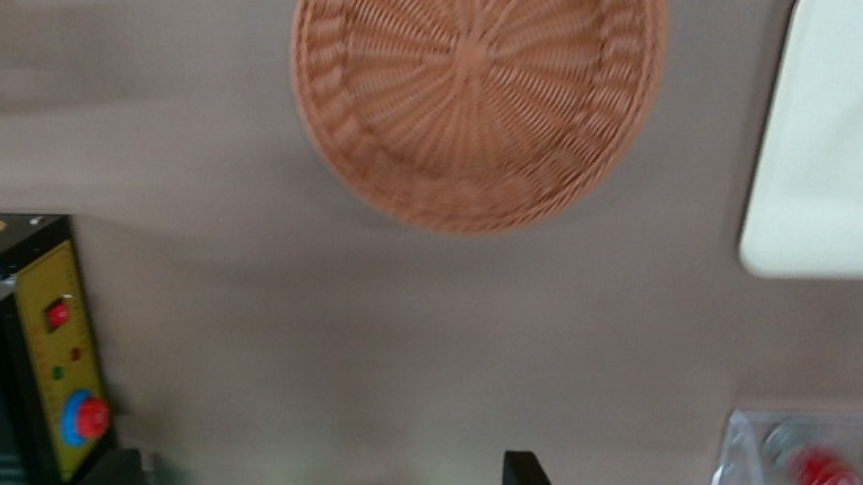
The gap between the jaw tips and the basket @ [479, 48] is about 45 cm.
